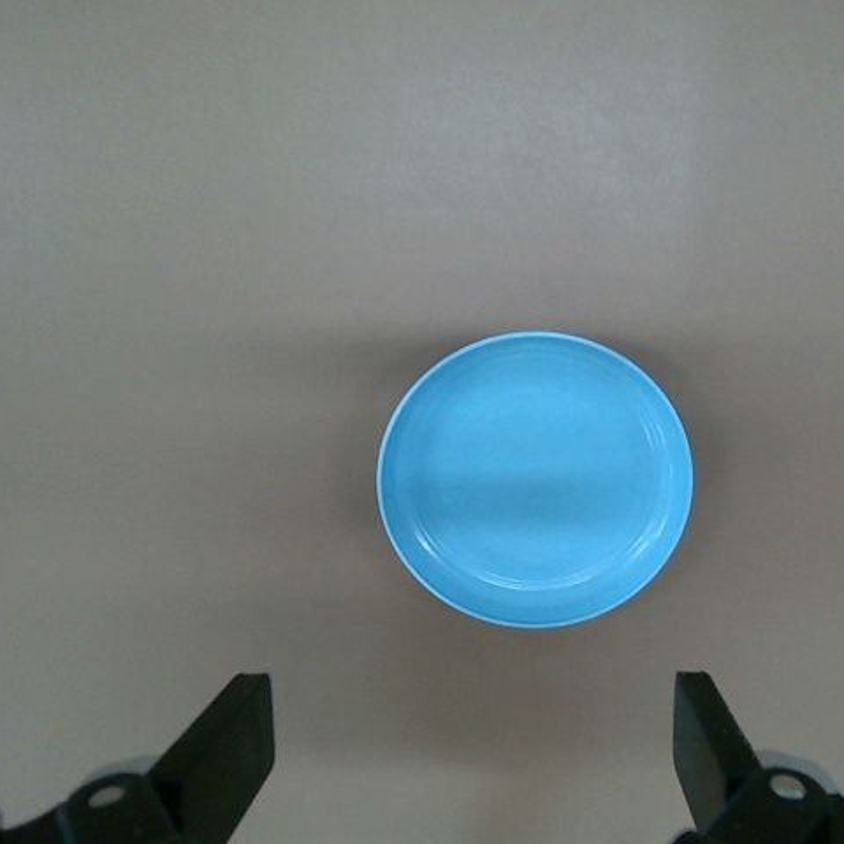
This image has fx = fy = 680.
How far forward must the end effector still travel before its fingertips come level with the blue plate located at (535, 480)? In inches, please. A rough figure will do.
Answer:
Still 11in.
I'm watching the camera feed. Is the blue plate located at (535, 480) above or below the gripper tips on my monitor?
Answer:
In the photo, the blue plate located at (535, 480) is above the gripper tips.
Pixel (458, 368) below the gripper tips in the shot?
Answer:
No.
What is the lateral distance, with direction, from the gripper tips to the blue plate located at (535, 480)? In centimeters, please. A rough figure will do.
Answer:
About 2cm to the right.
